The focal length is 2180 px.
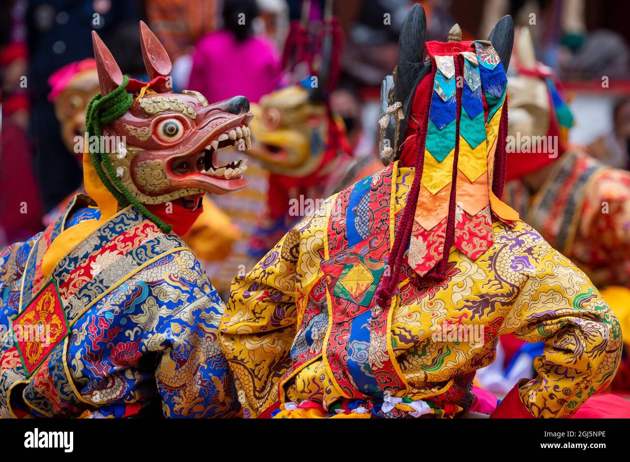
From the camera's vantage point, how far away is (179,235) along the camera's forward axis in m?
7.97

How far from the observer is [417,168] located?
6695 mm

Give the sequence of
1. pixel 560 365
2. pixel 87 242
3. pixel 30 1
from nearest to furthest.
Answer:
1. pixel 560 365
2. pixel 87 242
3. pixel 30 1

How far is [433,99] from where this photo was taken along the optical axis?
6660 mm

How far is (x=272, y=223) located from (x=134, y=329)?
21.1ft

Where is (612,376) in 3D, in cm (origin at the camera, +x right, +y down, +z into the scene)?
(87, 43, 639)

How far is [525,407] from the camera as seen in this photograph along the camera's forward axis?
6598mm

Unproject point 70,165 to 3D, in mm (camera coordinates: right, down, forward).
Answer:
(-1703, -456, 15195)

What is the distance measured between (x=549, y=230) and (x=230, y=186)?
13.9 ft

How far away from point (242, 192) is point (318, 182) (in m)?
1.69

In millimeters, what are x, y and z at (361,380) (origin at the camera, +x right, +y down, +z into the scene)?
(142, 454, 6629)

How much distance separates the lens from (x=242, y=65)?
1672 cm

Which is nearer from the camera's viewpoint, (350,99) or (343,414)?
(343,414)

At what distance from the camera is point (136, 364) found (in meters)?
7.29

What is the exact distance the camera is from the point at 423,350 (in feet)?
21.5

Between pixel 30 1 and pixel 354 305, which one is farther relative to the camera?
pixel 30 1

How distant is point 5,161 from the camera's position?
56.1 feet

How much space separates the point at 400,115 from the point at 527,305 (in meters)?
0.81

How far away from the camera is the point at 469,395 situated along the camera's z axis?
702cm

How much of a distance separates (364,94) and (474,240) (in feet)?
40.3

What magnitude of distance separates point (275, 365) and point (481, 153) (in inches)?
46.8

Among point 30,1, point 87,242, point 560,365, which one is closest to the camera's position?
point 560,365
